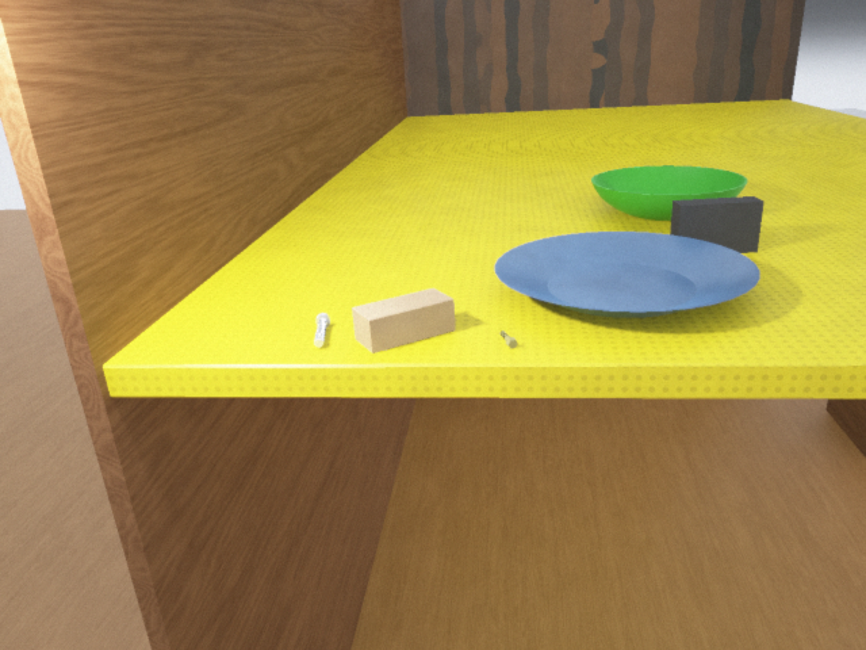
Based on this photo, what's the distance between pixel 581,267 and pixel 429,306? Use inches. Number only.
8.6
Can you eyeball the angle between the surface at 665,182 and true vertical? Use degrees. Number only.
43
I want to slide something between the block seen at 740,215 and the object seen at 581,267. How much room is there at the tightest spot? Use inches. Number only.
0.2
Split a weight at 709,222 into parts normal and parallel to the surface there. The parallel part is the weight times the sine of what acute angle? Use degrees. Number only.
90
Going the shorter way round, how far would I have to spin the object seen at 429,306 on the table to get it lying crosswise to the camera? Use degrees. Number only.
29
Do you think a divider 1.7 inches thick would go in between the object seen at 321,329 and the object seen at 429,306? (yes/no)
No
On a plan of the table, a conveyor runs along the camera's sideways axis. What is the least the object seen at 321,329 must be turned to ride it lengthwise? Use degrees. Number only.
86
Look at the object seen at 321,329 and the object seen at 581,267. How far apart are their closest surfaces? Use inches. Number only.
6.2
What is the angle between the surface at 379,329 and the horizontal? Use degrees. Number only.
90
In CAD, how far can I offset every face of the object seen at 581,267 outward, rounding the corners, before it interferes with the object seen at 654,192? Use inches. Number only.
3.8
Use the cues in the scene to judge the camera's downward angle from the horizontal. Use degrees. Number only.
23
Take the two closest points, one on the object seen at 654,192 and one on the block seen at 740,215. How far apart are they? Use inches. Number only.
2.6
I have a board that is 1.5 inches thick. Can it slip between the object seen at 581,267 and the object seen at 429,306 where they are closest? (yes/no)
Yes
